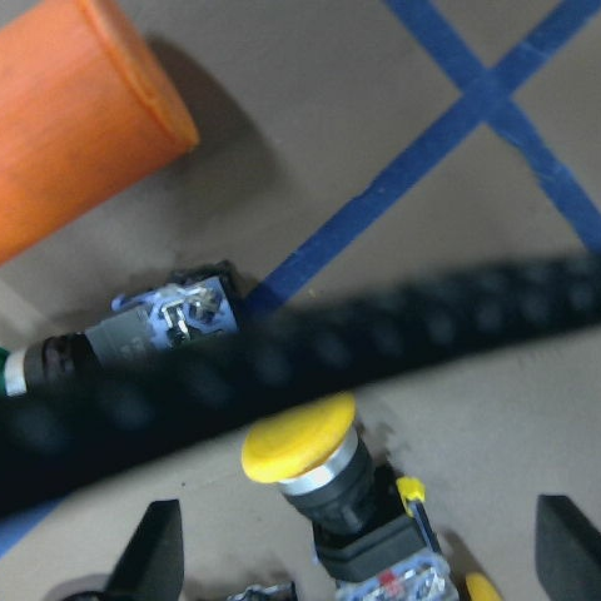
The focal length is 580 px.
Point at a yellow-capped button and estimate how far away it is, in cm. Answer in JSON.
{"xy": [289, 443], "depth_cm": 16.5}
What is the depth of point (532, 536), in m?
0.210
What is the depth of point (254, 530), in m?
0.203
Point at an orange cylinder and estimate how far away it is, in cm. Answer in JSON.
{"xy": [61, 109], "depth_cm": 12.5}
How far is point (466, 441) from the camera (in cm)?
19.9
